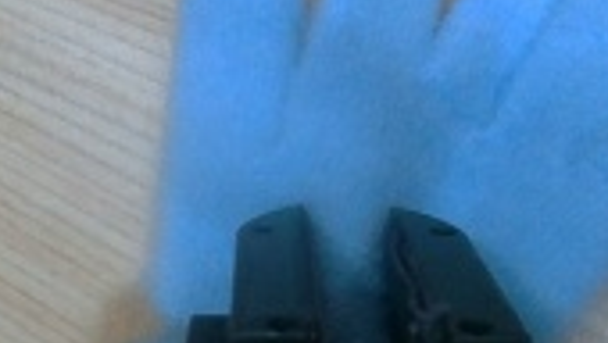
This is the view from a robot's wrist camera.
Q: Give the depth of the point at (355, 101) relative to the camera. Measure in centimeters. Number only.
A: 10.9
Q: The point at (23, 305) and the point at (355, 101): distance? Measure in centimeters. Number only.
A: 5.8
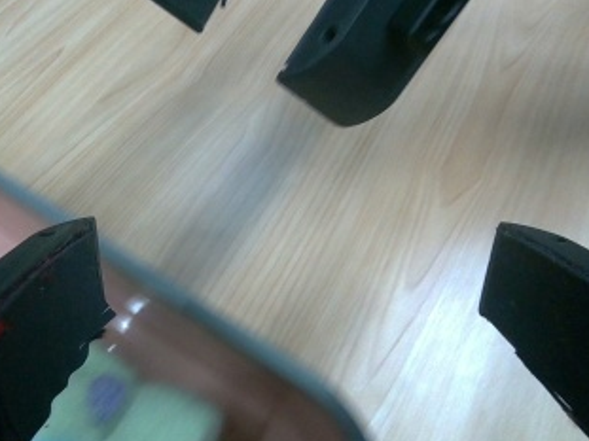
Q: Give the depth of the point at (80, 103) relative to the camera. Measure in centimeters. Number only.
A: 26.2
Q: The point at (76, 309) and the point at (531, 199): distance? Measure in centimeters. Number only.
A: 26.0
